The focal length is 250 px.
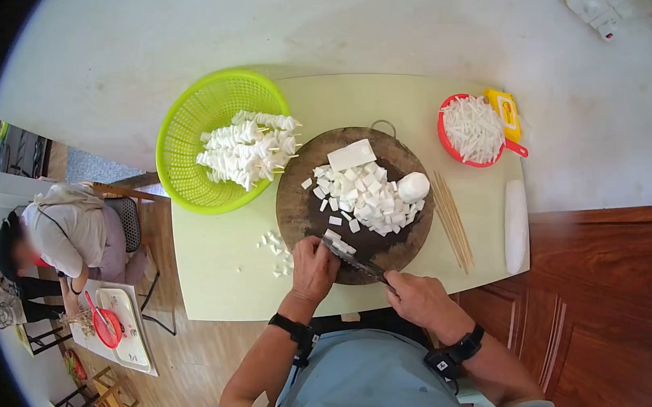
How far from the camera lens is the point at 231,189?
1.762ft

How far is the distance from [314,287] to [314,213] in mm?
148

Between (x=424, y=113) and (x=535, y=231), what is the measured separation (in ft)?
1.533

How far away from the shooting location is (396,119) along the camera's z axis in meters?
0.555

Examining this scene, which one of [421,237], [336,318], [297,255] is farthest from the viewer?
[336,318]

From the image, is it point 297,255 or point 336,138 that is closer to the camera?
point 297,255

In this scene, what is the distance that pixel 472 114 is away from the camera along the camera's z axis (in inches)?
17.49

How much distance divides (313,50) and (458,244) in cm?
56.6

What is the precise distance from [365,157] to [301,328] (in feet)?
1.144

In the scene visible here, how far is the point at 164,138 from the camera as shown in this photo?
46.1cm

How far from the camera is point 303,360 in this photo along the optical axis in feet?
1.310

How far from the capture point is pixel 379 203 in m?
0.463

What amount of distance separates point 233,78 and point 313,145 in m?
0.247

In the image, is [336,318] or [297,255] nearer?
[297,255]

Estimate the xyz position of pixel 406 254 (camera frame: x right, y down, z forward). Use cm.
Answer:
(17.0, 10.9, 50.3)

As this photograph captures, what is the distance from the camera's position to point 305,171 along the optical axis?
507mm

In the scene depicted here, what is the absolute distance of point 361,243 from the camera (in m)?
0.498

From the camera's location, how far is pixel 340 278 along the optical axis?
489 mm

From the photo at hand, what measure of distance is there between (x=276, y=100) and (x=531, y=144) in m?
0.677

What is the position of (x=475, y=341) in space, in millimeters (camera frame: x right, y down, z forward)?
(223, 212, 284)

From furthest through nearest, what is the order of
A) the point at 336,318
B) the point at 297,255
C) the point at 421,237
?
the point at 336,318
the point at 421,237
the point at 297,255

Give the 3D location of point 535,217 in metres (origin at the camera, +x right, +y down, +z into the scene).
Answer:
(0.588, 0.035, 0.517)
